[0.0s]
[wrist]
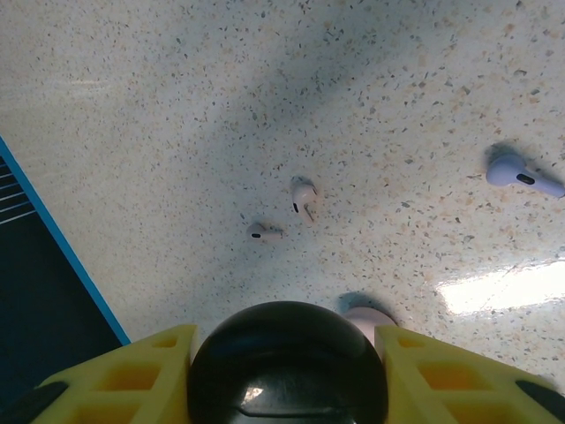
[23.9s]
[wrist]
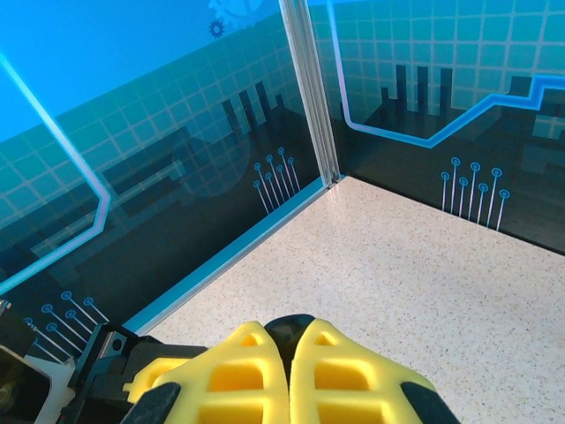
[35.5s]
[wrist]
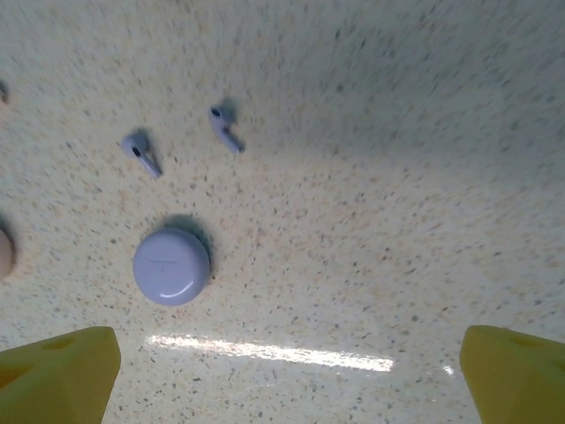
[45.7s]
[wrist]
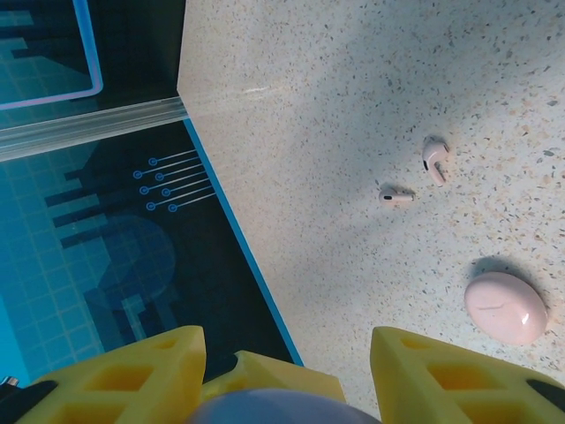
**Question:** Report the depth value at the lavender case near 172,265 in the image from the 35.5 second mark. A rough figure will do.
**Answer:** ~8 inches

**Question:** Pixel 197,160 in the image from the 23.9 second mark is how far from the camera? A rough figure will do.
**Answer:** ~28 inches

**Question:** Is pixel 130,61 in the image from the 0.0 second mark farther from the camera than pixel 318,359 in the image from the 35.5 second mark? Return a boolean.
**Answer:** true

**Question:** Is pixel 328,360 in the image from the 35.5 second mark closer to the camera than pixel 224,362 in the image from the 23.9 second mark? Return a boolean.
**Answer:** false

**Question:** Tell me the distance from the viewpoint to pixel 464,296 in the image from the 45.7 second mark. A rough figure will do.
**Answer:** ~10 inches

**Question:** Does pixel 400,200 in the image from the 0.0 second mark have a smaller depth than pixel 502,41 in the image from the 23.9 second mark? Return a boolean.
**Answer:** true

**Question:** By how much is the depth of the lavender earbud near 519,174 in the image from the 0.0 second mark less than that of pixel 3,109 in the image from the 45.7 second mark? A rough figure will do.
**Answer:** 17 inches

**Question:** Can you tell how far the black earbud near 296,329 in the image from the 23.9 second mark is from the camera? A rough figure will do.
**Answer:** ~3 inches

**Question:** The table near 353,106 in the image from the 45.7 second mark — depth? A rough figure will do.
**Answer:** ~12 inches

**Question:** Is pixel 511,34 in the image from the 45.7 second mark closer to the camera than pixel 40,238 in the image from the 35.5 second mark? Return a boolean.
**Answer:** true

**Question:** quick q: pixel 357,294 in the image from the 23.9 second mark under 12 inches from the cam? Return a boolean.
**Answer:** false

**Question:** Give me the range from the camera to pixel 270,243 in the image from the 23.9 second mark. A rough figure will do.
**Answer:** ~31 inches

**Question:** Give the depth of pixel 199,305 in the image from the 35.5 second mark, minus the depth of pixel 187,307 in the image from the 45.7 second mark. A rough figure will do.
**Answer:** -17 inches

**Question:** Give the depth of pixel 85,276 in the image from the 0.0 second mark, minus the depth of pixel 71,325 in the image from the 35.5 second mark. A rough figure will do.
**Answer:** 13 inches

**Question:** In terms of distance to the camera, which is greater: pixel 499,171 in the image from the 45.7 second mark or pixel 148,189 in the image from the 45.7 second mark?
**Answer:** pixel 148,189 in the image from the 45.7 second mark

